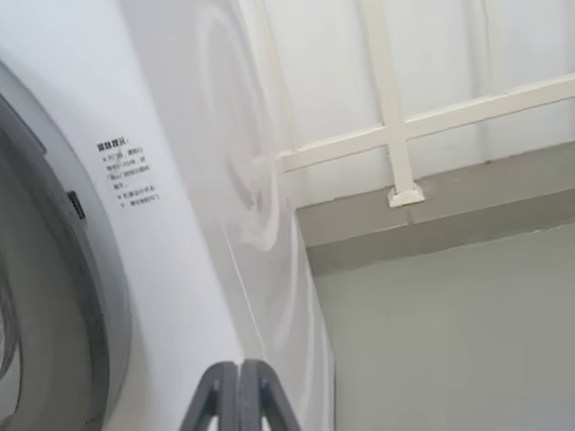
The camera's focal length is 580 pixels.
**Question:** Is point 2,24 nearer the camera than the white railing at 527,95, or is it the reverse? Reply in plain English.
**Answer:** Of the two, point 2,24 and the white railing at 527,95, the one nearest the camera is point 2,24.

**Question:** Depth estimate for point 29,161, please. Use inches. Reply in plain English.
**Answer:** In camera coordinates, point 29,161 has a depth of 13.2 in.

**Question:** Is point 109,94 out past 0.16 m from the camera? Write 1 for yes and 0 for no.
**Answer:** 1

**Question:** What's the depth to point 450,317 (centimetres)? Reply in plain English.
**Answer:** The range from the camera to point 450,317 is 96.2 cm.

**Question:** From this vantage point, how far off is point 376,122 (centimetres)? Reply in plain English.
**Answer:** Point 376,122 has a depth from the camera of 127.3 cm.

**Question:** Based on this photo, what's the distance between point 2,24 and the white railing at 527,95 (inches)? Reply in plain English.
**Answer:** The white railing at 527,95 lies at a distance from point 2,24 of about 42.2 in.

